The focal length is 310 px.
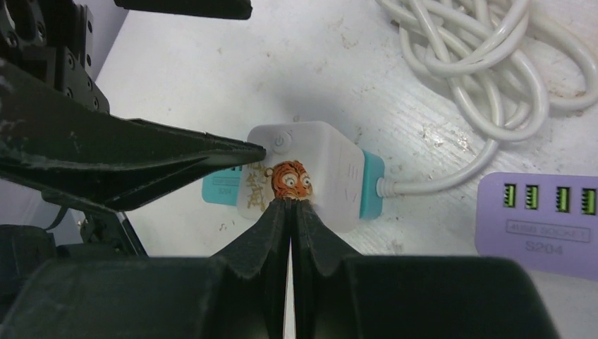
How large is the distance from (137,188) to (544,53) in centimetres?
24.2

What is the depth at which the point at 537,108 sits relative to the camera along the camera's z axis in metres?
0.159

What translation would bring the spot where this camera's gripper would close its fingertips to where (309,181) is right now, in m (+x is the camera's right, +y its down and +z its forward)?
(0.010, -0.012, 0.005)

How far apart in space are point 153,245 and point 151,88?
0.665ft

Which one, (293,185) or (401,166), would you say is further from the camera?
(401,166)

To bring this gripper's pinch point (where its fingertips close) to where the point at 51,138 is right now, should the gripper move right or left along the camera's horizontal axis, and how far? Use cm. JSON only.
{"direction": "left", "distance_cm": 5.9}

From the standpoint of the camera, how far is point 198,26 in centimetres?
36.6

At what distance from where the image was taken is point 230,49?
1.089 feet

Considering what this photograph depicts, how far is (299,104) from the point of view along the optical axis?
0.275 meters

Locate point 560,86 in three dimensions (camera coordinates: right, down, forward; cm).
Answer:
(15.6, -4.9, 17.9)

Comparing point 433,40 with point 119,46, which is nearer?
point 433,40

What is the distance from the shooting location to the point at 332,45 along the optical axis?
265 millimetres

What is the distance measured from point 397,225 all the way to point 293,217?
119 millimetres

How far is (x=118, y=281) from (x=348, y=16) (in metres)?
0.276

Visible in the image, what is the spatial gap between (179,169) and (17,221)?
0.602m

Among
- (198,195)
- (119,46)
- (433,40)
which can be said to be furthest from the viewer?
(119,46)

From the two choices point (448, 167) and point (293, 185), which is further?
point (448, 167)

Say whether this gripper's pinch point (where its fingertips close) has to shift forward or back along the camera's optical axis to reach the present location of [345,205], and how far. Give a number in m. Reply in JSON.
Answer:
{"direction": "forward", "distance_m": 0.023}

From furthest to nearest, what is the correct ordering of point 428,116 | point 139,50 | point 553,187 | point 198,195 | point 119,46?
point 119,46 > point 139,50 > point 198,195 > point 428,116 > point 553,187

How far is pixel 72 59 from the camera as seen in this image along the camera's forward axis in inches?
4.94

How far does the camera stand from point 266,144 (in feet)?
0.565

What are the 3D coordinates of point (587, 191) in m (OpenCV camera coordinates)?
(0.140, 0.011, 0.146)

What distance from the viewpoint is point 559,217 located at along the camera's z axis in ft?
0.488

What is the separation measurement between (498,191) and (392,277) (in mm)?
164

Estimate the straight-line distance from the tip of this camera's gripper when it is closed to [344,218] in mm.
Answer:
39

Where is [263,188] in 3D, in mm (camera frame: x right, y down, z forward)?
(-18, 11, 168)

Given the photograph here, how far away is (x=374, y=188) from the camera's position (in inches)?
8.22
